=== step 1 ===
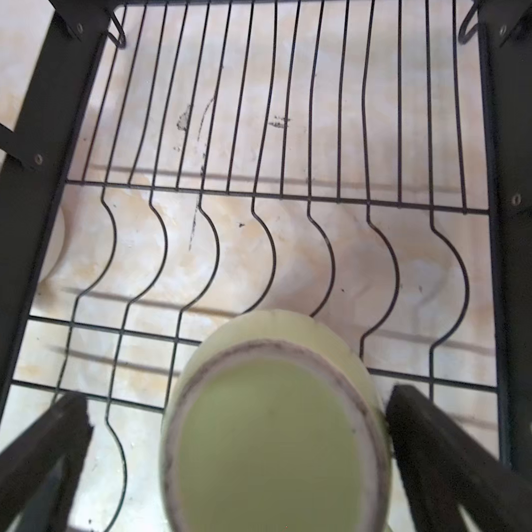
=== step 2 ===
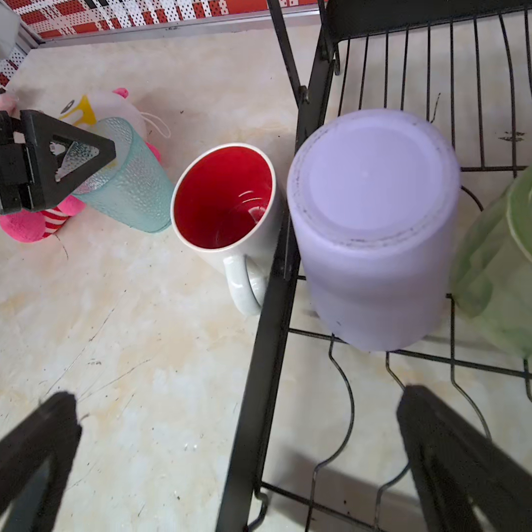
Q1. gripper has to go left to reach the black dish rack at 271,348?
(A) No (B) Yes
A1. (A) No

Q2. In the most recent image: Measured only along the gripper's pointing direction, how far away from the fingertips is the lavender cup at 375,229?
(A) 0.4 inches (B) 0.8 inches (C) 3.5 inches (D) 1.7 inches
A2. (D) 1.7 inches

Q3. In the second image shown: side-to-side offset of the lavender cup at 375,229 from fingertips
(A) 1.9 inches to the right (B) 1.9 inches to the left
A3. (A) 1.9 inches to the right

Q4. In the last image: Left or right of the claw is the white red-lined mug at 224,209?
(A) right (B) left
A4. (B) left

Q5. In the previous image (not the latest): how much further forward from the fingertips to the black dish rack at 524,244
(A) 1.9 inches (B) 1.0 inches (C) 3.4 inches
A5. (C) 3.4 inches

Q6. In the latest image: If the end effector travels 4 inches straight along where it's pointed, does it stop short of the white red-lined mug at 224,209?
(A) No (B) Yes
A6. (B) Yes

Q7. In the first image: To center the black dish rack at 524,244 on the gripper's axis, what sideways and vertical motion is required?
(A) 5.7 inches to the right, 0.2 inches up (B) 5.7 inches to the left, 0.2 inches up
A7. (A) 5.7 inches to the right, 0.2 inches up

